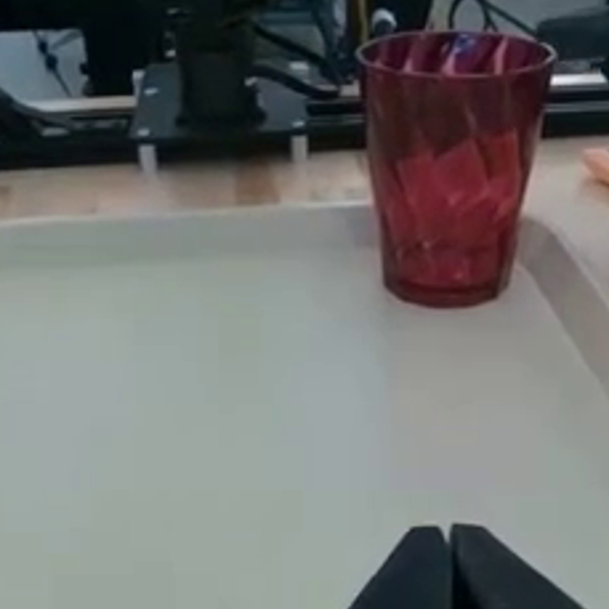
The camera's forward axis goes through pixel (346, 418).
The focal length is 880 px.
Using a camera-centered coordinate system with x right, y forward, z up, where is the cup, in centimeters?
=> (4.6, 37.4, 14.6)
